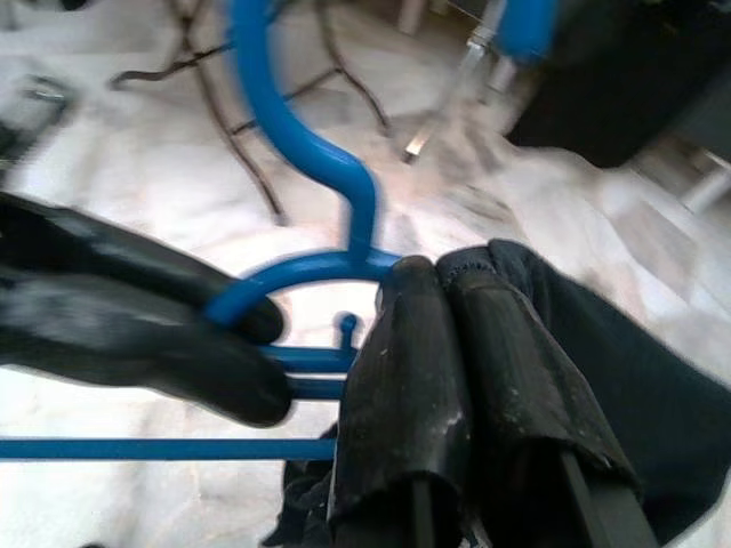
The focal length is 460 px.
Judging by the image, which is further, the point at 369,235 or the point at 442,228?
the point at 442,228

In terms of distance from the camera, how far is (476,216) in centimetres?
116.4

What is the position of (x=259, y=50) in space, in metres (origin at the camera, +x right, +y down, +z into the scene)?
(-0.020, -0.040, 0.084)

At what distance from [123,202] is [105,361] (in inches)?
38.09

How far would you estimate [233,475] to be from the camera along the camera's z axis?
77.7 cm

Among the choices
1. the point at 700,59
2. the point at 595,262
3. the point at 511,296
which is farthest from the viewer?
the point at 595,262

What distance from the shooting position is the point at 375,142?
120.8 centimetres

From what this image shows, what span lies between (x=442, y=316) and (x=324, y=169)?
0.133 ft

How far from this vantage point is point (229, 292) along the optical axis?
122 millimetres

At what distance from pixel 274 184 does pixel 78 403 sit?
585 mm

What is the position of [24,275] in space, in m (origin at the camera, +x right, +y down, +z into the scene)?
(-0.084, 0.001, 0.112)

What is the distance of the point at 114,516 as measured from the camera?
0.720 m

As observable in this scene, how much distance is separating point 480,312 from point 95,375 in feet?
0.304

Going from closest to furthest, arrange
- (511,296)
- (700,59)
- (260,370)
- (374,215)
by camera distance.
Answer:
(511,296), (374,215), (260,370), (700,59)

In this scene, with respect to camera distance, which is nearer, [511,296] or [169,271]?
[511,296]

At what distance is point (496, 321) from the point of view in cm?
6.6

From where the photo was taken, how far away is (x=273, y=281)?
117mm

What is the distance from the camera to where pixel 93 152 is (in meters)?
0.993

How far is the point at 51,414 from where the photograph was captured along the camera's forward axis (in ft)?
2.519

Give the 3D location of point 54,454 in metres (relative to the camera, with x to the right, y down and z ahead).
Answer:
(-0.100, 0.059, 0.146)

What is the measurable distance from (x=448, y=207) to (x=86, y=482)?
92.8 centimetres

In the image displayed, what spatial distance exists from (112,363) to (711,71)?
129.9cm

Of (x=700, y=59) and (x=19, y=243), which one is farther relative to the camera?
(x=700, y=59)
